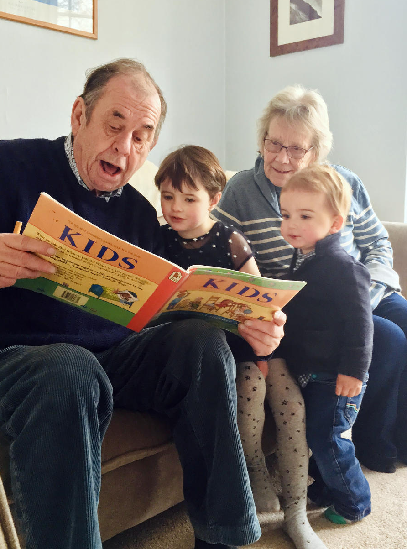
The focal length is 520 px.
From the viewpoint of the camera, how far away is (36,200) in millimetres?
1091

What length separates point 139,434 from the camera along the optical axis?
1.08 meters

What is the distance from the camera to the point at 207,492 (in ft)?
3.27

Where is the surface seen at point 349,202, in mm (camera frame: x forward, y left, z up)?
(1353, -382, 188)

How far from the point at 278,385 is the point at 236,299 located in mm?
343

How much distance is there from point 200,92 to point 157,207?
1.18 meters

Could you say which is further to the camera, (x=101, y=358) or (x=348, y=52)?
(x=348, y=52)

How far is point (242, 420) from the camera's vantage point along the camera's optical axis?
48.4 inches

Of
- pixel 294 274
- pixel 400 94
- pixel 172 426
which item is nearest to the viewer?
pixel 172 426

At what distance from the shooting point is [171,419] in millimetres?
1113

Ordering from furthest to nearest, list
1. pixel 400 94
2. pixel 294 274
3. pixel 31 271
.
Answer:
1. pixel 400 94
2. pixel 294 274
3. pixel 31 271

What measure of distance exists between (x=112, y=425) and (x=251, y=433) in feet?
1.19

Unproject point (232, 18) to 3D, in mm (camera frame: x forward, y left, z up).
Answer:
(2797, -154, 1382)

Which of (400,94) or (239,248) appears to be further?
(400,94)

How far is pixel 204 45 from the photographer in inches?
108

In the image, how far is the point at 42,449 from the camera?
2.68ft

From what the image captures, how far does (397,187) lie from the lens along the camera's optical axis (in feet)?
7.66

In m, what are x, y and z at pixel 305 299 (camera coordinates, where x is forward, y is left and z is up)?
(1.31, -0.26, -0.06)

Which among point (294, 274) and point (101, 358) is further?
point (294, 274)

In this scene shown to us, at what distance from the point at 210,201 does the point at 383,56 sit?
1.47 m

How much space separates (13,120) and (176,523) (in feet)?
5.03

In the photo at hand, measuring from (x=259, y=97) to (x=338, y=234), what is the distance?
1.63 meters

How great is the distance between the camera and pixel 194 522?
3.39ft
